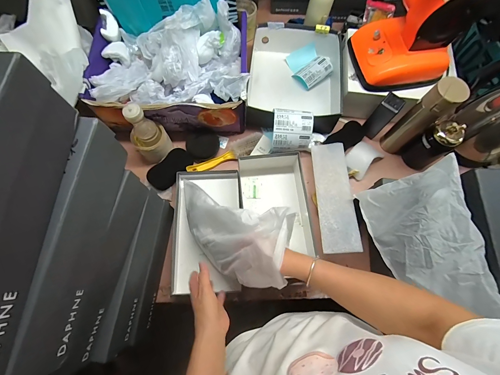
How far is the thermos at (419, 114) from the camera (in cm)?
61.4
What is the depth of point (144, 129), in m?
0.580
